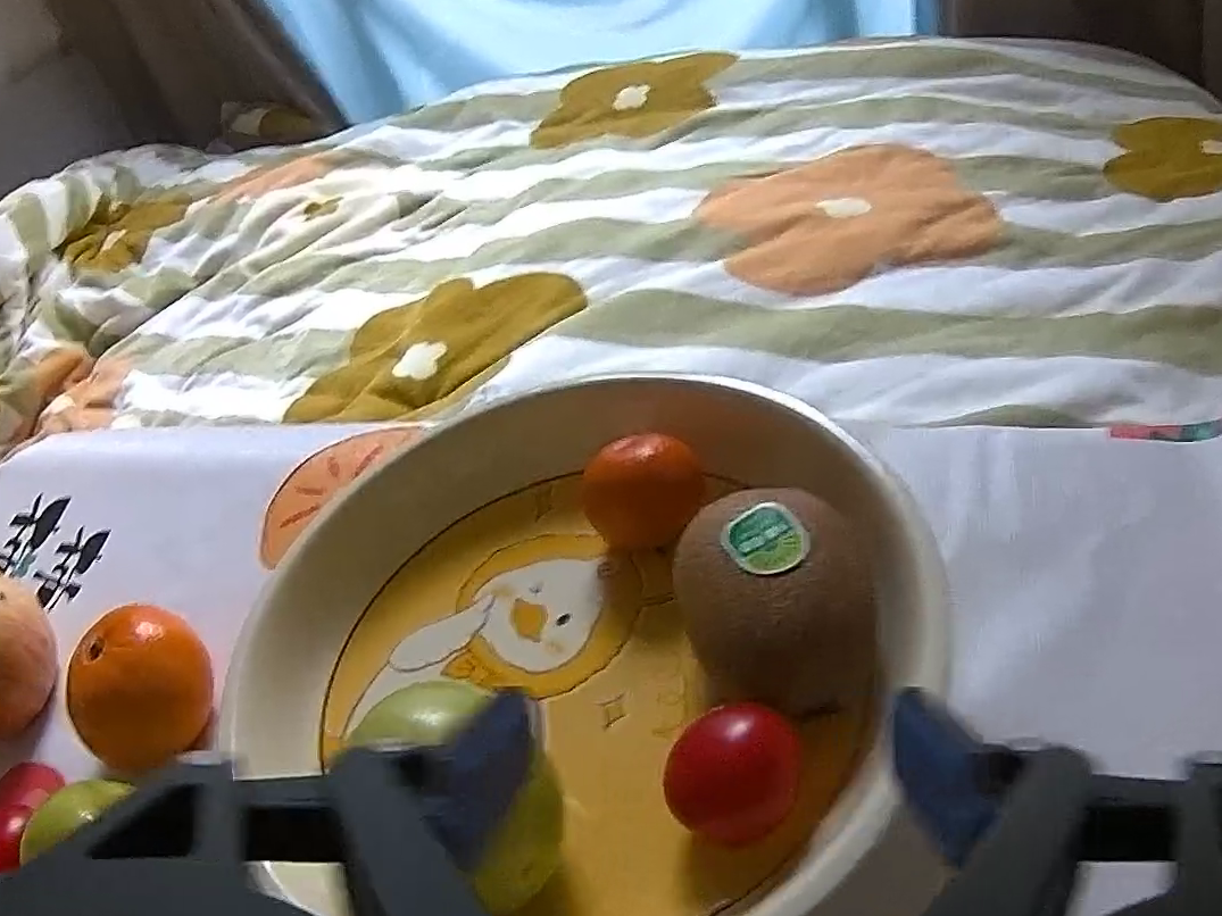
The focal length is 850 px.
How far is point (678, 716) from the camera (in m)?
0.222
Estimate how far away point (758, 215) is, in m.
0.784
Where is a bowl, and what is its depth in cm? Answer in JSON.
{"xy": [563, 427], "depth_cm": 28.7}
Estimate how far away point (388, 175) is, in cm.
108.5
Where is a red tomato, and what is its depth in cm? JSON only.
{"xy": [733, 766], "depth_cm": 17.7}
